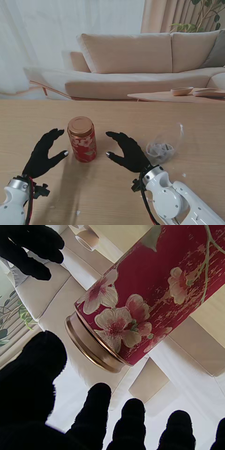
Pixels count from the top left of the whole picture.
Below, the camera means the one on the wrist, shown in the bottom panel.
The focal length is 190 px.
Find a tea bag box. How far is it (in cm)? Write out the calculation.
Position in the image: (157, 286)
Endpoints: (129, 248), (190, 314)
Size in the image = √((190 − 129)² + (314 − 248)²) = 90 px
Real size ≈ 9.2 cm
Distance = focal length × real size ÷ size in the image = 190 × 9.2 ÷ 90 = 19.4 cm
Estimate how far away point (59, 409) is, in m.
0.614
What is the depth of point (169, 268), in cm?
17.6
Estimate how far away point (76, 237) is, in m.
0.720
